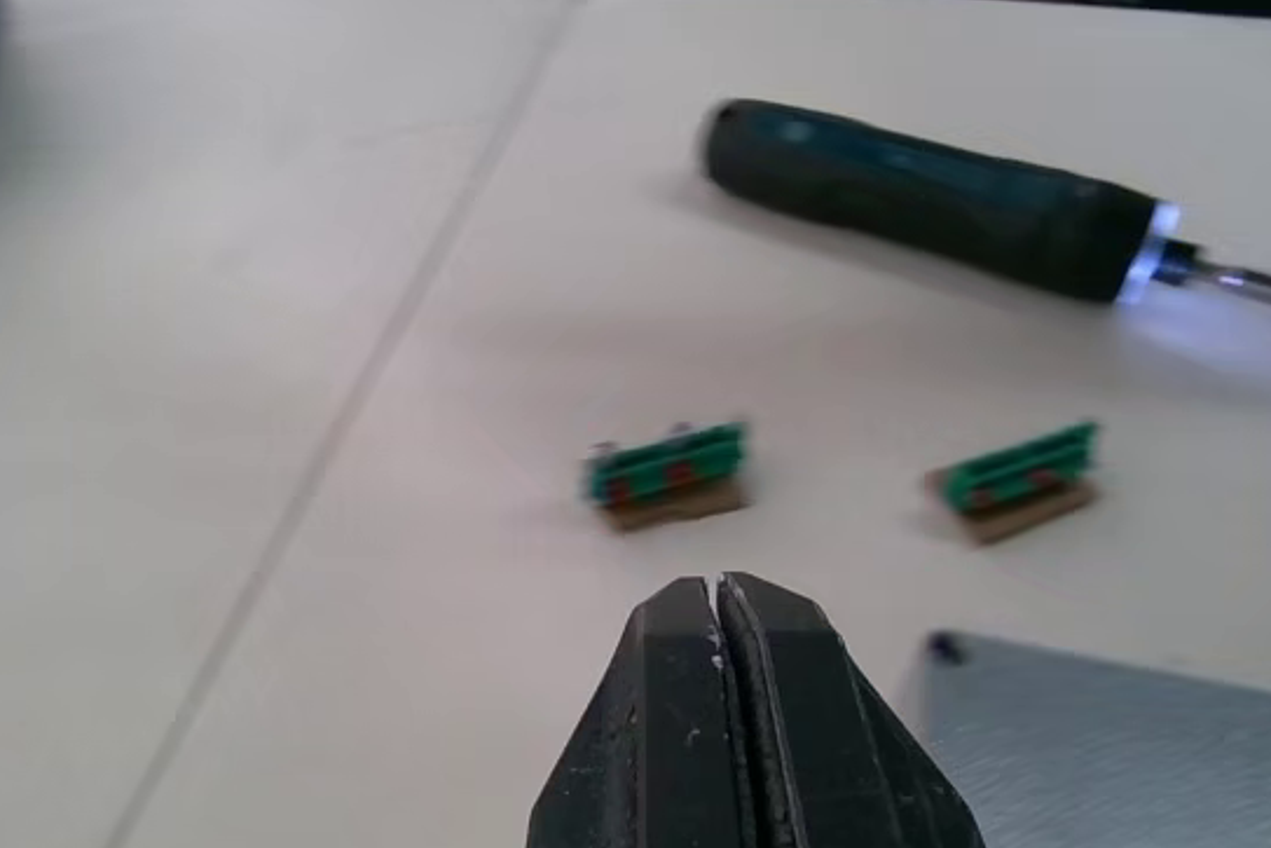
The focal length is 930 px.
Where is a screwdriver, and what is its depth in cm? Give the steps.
Location: (1059, 230)
Opposite edges: (1018, 280), (1046, 169)
Size in pixels = √((1046 − 1018)² + (280 − 169)²) = 114 px
Physical size ≈ 3.8 cm
Depth = focal length × physical size ÷ size in pixels = 930 × 3.8 ÷ 114 = 31.0 cm
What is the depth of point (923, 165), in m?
0.33
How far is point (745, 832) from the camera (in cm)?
6.2
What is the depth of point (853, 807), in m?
0.06
